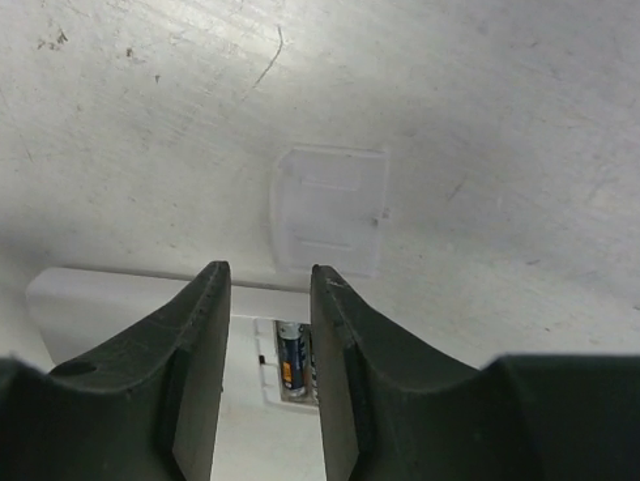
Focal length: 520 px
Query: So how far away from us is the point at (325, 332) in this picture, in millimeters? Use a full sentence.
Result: Looking through the camera, the point at (325, 332) is about 102 millimeters away.
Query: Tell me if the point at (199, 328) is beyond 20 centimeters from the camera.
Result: no
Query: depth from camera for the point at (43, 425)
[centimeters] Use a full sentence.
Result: The range from the camera to the point at (43, 425) is 3.6 centimeters.
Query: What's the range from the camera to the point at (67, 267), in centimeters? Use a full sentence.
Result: From the viewpoint of this photo, the point at (67, 267) is 21.1 centimeters away.
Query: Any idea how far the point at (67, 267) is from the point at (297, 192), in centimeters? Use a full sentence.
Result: A string stretched from the point at (67, 267) to the point at (297, 192) would measure 11.1 centimeters.
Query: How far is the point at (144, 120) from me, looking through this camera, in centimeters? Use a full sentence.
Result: Looking through the camera, the point at (144, 120) is about 16.5 centimeters away.
